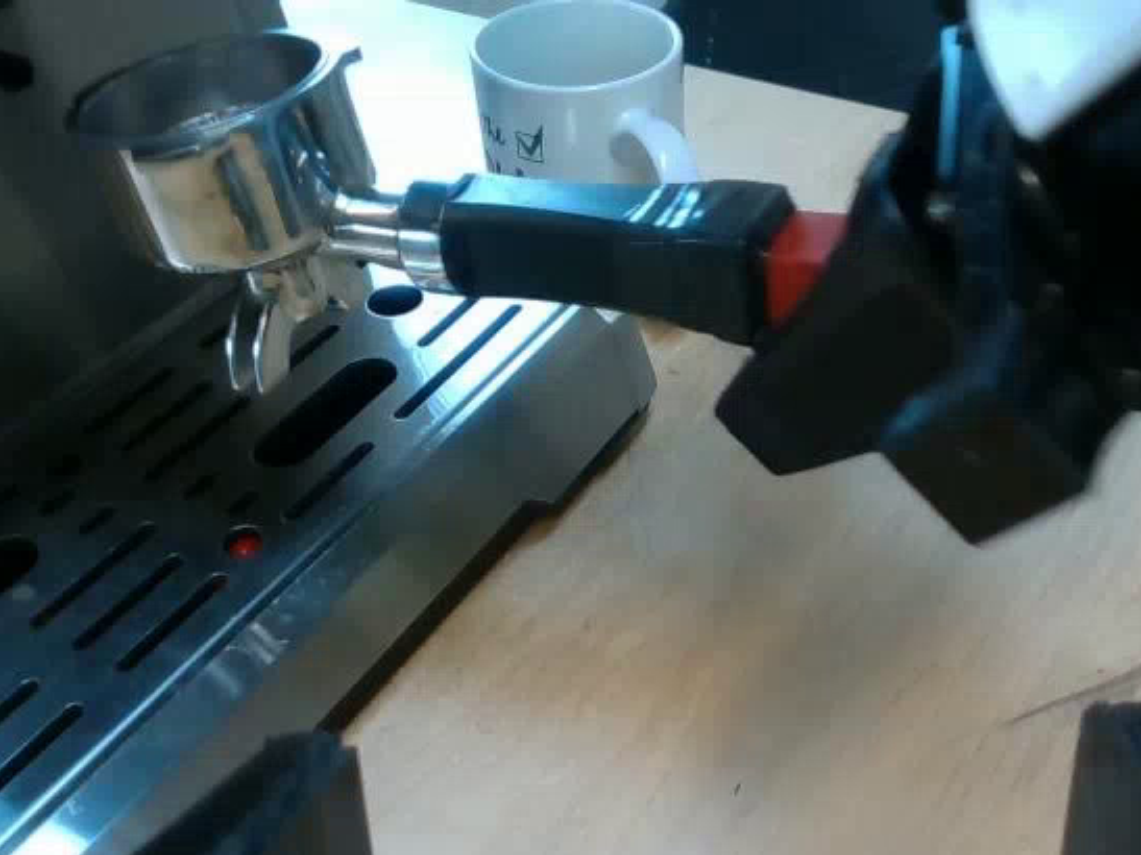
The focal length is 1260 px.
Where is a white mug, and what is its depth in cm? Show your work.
Pixel: (570, 96)
Edge pixels: (474, 91), (683, 91)
Size in pixels = 683 - 474 = 209 px
Actual size ≈ 7.8 cm
Distance = focal length * actual size / size in pixels = 1260 * 7.8 / 209 = 47.0 cm
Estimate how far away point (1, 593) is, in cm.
33.5
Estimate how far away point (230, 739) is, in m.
0.32
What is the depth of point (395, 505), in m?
0.36
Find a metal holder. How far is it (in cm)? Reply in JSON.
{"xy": [215, 167], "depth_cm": 27.4}
